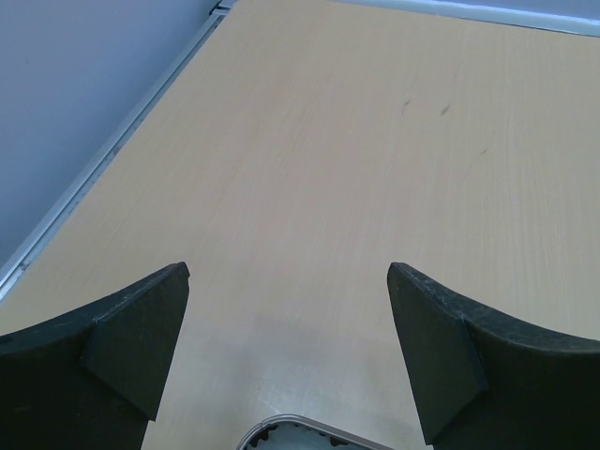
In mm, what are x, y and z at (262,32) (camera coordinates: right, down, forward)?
(-44, -218, 402)

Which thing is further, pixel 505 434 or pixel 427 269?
pixel 427 269

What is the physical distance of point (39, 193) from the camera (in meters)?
0.285

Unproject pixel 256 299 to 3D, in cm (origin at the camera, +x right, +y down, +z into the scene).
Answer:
(-2.9, 4.3, 22.8)

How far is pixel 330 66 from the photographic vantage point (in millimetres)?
363

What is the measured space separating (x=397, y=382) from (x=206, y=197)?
181mm

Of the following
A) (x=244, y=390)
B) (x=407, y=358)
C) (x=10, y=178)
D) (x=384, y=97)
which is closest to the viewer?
(x=407, y=358)

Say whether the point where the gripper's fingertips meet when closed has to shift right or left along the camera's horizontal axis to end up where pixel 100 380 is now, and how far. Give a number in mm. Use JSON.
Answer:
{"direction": "left", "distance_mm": 42}

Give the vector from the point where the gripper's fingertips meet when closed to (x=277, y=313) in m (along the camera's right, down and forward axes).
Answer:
(-0.009, 0.034, 0.074)

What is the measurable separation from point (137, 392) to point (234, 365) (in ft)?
0.351

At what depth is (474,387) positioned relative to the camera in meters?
0.078

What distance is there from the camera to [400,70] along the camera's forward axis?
35.7cm

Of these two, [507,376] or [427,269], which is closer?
[507,376]

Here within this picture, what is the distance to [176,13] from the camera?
39.4 cm

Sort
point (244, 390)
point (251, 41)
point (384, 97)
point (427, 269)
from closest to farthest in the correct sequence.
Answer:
point (244, 390)
point (427, 269)
point (384, 97)
point (251, 41)

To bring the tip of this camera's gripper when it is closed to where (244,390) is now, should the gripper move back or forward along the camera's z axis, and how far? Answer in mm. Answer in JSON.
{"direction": "forward", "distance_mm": 50}

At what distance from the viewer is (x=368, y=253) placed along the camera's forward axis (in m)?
0.245

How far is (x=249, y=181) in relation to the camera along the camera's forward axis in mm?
282

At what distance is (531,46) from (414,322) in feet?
1.294

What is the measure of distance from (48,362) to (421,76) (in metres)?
0.369

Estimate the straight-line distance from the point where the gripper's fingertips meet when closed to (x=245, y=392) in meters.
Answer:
0.091

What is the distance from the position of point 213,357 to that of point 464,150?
244 mm

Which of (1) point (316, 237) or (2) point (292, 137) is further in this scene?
(2) point (292, 137)

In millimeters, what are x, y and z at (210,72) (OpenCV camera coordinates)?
(-92, -156, 362)

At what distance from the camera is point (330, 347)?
0.211m

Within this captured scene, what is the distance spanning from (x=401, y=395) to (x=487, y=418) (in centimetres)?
13.3

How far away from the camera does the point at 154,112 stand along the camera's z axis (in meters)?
0.329
